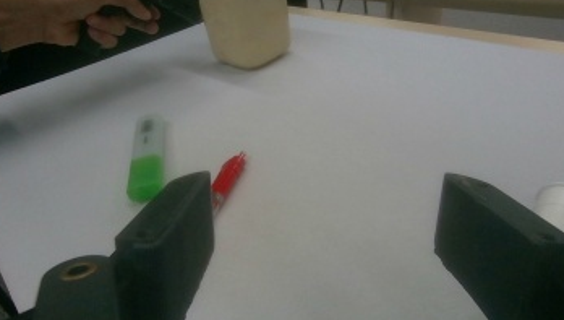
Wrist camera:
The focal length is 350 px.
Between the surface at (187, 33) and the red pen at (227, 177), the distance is 40cm.
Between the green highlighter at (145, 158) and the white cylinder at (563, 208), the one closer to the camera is the white cylinder.
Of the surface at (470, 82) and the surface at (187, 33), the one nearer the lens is the surface at (470, 82).
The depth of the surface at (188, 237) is 8cm.
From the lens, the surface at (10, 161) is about 33cm away.
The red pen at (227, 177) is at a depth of 26cm.
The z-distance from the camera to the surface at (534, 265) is 7cm.
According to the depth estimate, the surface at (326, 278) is 19cm from the camera.
